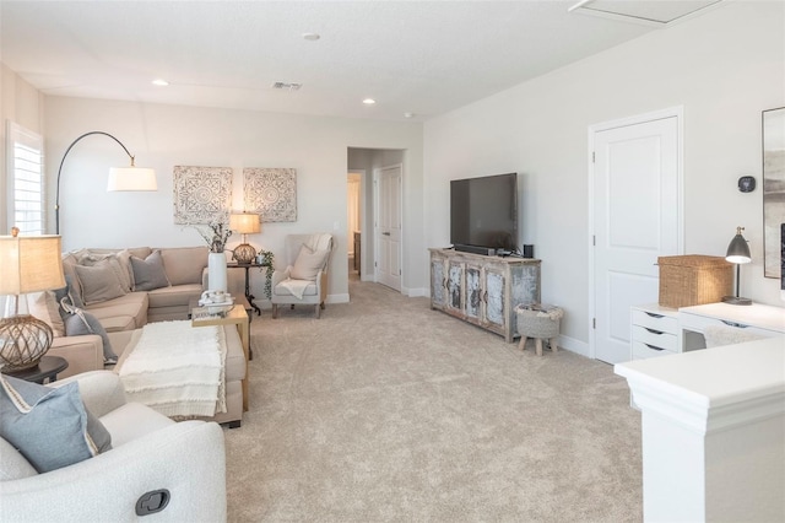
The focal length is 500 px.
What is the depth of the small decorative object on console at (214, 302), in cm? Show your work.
Opposite edges: (198, 302), (233, 302)
Physical size ≈ 25.4 cm
Size in the image = 233 - 198 = 35 px
Distance from the camera = focal length × physical size / size in the image = 500 × 25.4 / 35 = 362.9 cm
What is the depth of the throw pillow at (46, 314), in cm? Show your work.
Opposite edges: (42, 292), (54, 336)
Physical size ≈ 27.3 cm
Size in the image = √((54 - 42)² + (336 - 292)²) = 46 px
Distance from the camera = focal length × physical size / size in the image = 500 × 27.3 / 46 = 296.7 cm
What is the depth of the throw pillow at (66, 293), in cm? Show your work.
Opposite edges: (65, 274), (79, 307)
Physical size ≈ 23.4 cm
Size in the image = √((79 - 65)² + (307 - 274)²) = 36 px
Distance from the camera = focal length × physical size / size in the image = 500 × 23.4 / 36 = 325.0 cm
